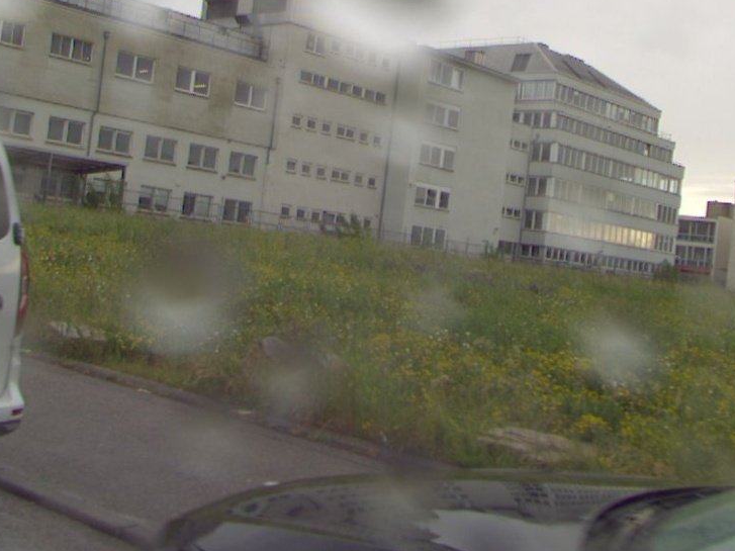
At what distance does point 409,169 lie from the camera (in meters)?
79.3

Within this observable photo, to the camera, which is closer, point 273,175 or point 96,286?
point 96,286

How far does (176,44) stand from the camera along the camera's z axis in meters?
64.8

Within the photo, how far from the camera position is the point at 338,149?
76.6 metres

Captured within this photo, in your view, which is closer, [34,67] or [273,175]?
[34,67]

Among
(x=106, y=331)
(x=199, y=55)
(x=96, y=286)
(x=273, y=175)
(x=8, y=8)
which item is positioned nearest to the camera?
(x=106, y=331)

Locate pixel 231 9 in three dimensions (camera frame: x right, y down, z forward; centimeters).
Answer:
(-1077, -2010, 7692)

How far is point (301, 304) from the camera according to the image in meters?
11.7

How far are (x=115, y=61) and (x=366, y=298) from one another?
170 ft

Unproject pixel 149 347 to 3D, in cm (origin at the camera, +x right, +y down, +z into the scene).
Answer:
(-197, 62, 893)

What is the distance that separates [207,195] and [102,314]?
59.7 metres

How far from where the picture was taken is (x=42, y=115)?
2309 inches

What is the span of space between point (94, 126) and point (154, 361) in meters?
55.1

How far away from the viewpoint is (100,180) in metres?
62.2

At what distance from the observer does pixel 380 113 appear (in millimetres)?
79479

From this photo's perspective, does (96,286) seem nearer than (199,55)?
Yes

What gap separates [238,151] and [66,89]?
45.6 feet

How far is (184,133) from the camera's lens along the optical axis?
66170 mm

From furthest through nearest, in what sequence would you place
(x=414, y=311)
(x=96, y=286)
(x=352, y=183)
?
(x=352, y=183), (x=414, y=311), (x=96, y=286)

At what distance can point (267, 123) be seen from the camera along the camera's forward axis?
71.1 meters

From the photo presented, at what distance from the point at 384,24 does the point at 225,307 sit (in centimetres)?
7022

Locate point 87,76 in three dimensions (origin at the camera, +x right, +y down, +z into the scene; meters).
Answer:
(-17.37, -11.84, 60.49)

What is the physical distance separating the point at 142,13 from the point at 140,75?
4.65 metres
